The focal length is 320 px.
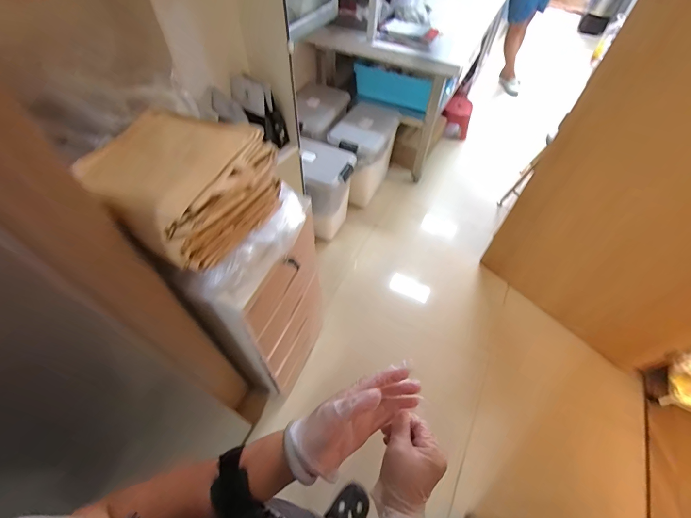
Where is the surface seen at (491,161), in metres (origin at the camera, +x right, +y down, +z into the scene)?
(1.151, -0.769, 2.556)

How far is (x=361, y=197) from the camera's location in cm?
207.2

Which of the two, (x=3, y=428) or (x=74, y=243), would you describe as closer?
(x=74, y=243)

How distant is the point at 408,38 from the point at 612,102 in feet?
3.441

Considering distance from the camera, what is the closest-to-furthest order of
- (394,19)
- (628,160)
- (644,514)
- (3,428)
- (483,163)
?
(3,428) < (628,160) < (644,514) < (394,19) < (483,163)

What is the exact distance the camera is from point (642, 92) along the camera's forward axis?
39.25 inches

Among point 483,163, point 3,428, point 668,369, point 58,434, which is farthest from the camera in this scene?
point 483,163

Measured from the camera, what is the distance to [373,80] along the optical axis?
208.8cm

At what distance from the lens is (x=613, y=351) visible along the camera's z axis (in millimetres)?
1624

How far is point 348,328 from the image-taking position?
68.12 inches

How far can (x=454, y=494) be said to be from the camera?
127.4 cm

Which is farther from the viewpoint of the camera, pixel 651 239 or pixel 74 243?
pixel 651 239

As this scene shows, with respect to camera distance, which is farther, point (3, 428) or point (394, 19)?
point (394, 19)

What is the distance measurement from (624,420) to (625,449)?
0.122 metres

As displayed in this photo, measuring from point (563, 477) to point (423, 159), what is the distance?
5.954 feet

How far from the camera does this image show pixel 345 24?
1.732 m

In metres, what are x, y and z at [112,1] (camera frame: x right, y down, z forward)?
(-0.510, -0.564, 0.710)

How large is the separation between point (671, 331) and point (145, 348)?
203.1cm

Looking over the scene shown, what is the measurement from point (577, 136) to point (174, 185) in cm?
132.8

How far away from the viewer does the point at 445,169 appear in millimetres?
2409

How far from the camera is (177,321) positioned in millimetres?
899

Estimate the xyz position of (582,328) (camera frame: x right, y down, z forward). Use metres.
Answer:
(1.220, 0.357, 1.676)

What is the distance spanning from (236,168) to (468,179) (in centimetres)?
209.2
